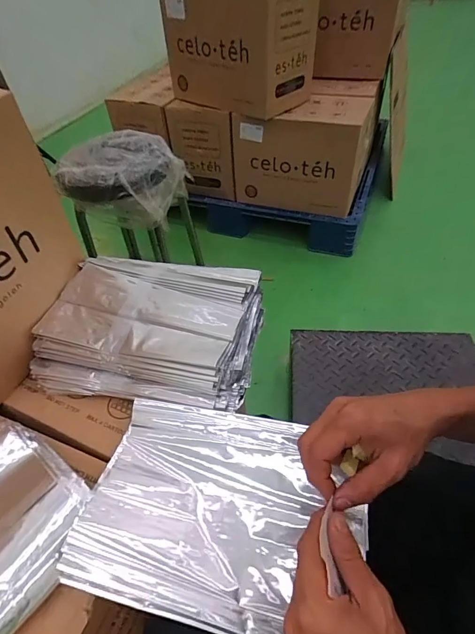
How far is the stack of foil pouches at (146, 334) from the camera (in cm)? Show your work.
Opposite edges: (35, 326), (254, 349)
Real span ≈ 33.5 cm
Apparent span = sqrt((254 - 35)^2 + (349 - 326)^2) = 220 px
Focal length ≈ 370 px
Depth = focal length * real span / apparent span = 370 * 33.5 / 220 = 56.3 cm
